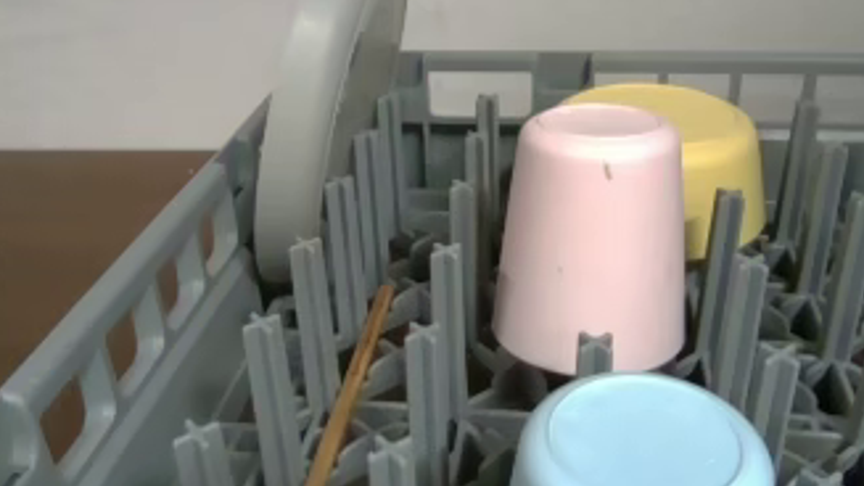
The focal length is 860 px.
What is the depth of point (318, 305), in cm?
33.1
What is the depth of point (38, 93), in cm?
64.8
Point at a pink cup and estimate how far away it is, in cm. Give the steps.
Pixel: (593, 241)
Endpoints: (503, 239), (683, 239)
Size in pixels = 683 − 503 = 180 px
Real size ≈ 6.4 cm
Depth = focal length × real size / size in pixels = 860 × 6.4 / 180 = 30.6 cm
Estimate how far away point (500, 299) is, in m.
0.331
